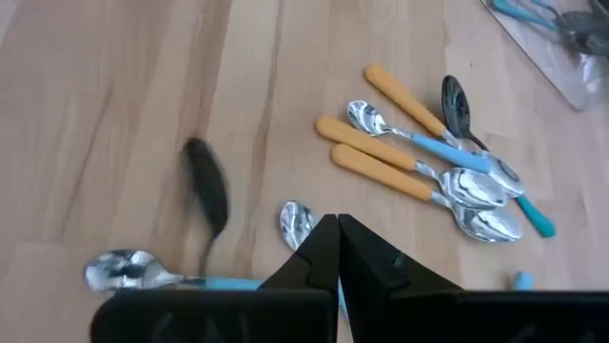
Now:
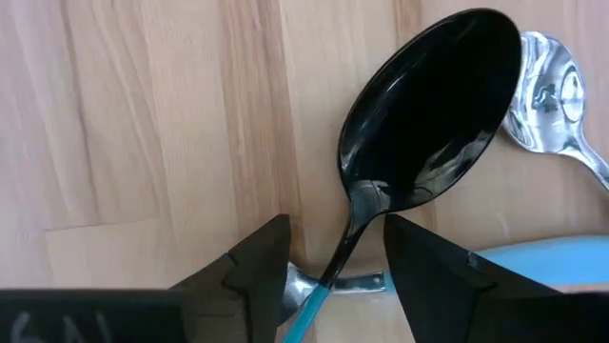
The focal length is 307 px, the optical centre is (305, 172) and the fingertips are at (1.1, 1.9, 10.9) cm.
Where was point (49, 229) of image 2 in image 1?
[26, 239]
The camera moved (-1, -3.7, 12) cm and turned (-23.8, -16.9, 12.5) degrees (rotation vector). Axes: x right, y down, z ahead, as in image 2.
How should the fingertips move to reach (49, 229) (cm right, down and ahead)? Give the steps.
In image 1: (26, 239)
Lens distortion: small
Corrected for the turn = (26, 239) rotated by (23.8, 16.9, -12.5) degrees = (168, 148)
Disparity in x = 168 − 49 = 119 px
Pixels from centre = 168 − 305 = -137 px
Depth = (focal length × move right − pixels from centre × move ahead) ÷ disparity = (307 × (-1) − (-137) × 12) ÷ 119 = (-307 − (-1644)) ÷ 119 = 1337 ÷ 119 = 11.2 cm
Right of the camera ≈ -9.5 cm
Down from the camera ≈ 2.1 cm
From the fingertips = (right, down, depth) − fingertips = (-9.5, 2.1, 11.2) − (1.1, 1.9, 10.9) = (-10.6, 0.2, 0.3) cm
Between the fingers? no
